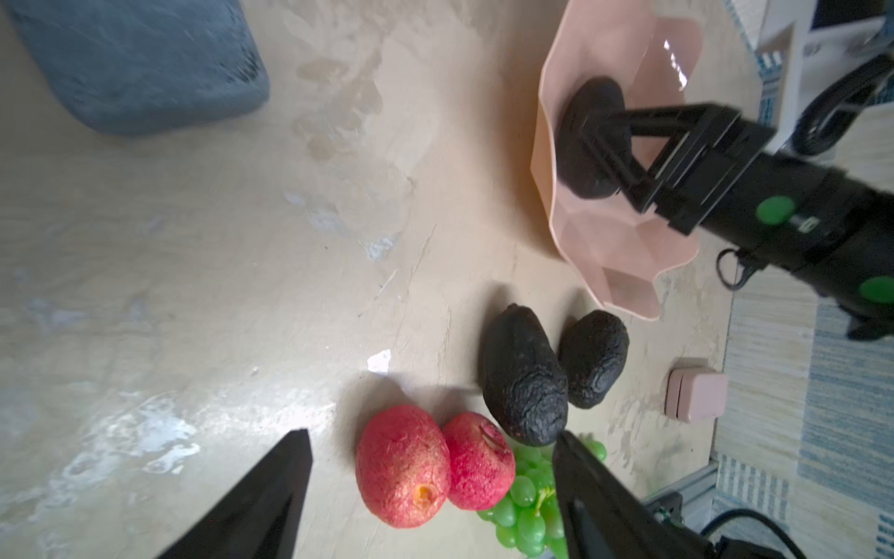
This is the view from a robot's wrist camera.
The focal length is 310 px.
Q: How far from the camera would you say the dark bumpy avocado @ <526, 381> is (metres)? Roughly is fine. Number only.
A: 0.21
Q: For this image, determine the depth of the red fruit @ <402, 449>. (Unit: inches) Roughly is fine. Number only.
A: 7
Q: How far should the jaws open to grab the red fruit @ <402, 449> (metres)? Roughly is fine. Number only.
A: 0.05
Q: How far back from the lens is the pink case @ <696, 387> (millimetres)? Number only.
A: 443
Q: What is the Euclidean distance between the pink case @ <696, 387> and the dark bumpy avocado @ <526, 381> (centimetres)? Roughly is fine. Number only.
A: 40
